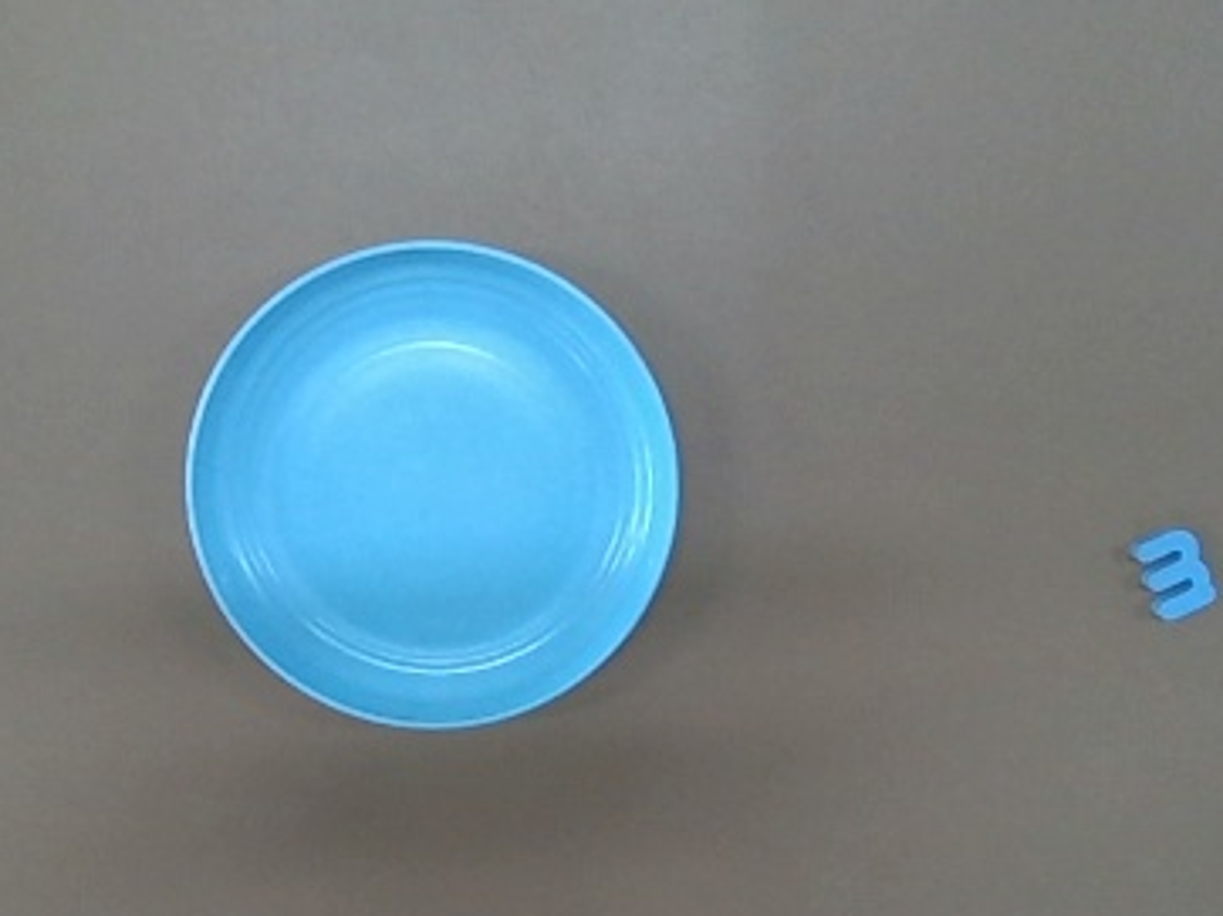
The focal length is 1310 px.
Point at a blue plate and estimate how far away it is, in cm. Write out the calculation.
Position in the image: (434, 458)
Opposite edges: (187, 483), (677, 483)
Apparent size = 677 − 187 = 490 px
Physical size ≈ 19.7 cm
Depth = focal length × physical size / apparent size = 1310 × 19.7 / 490 = 52.7 cm
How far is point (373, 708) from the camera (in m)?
0.546
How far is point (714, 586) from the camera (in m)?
0.555
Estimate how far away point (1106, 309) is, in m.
0.525
